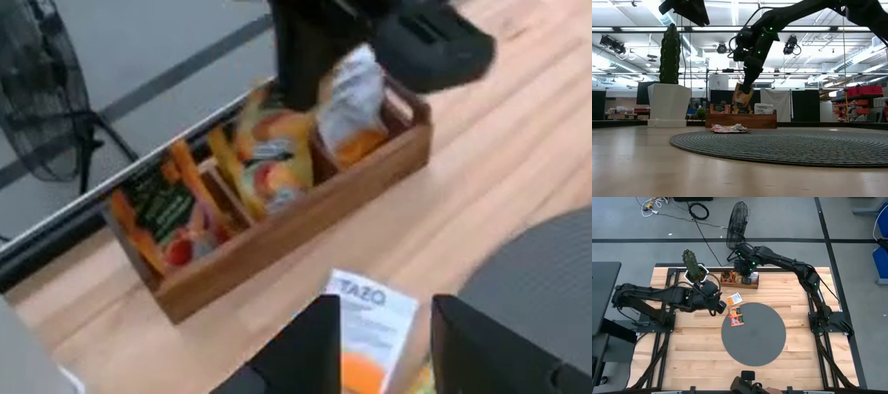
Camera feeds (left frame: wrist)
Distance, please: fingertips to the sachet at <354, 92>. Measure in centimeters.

33.9 cm

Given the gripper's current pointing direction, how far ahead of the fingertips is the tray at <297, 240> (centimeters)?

29.9 cm

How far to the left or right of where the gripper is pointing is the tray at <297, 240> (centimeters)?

4.1 cm to the left

